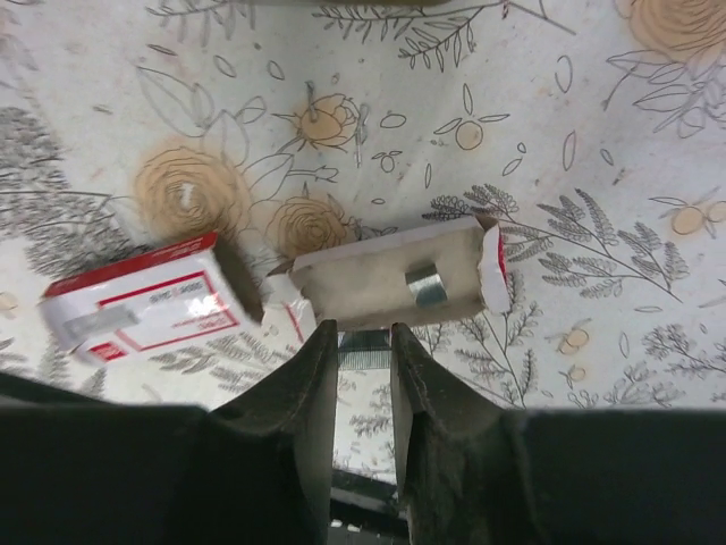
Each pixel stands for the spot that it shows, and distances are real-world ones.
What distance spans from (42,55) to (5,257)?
0.254 feet

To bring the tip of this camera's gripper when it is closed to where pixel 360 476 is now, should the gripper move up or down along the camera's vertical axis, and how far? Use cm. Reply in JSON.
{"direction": "down", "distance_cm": 8.8}

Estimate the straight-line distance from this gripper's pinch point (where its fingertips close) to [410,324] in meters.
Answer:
0.028

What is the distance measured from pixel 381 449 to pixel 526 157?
0.149 metres

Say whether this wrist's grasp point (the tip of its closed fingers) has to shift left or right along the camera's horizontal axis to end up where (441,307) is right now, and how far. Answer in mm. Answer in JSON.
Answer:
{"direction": "right", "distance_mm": 30}

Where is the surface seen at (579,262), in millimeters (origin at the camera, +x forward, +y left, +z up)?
(169, -81, 6)

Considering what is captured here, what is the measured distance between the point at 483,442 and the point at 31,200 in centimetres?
17.7

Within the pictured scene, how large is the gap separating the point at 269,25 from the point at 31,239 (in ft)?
0.382

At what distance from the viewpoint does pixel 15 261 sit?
166 mm

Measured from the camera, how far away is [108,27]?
0.130 metres

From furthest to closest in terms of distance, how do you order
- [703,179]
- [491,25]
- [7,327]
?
[7,327] → [703,179] → [491,25]

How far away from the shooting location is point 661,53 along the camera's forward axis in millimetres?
135

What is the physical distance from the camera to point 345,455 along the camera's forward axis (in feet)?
0.717

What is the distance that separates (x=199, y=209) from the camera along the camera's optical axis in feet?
0.516

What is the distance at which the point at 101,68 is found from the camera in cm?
13.5

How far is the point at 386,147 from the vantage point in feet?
0.485

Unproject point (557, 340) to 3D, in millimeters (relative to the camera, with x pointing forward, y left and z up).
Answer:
(187, -80, -26)

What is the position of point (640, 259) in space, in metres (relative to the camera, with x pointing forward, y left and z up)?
(0.169, -0.105, 0.007)

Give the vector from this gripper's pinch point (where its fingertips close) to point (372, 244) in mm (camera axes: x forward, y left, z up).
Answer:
(6, -3, 30)

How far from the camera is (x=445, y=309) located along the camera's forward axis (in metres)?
0.172

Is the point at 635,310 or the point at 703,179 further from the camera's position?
the point at 635,310

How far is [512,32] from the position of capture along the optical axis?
0.433 feet

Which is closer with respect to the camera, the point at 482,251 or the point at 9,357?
the point at 482,251

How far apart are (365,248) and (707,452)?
12.8 centimetres

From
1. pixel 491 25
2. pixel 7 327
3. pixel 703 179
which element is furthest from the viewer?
pixel 7 327

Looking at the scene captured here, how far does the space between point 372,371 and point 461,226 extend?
78mm

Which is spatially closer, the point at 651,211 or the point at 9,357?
the point at 651,211
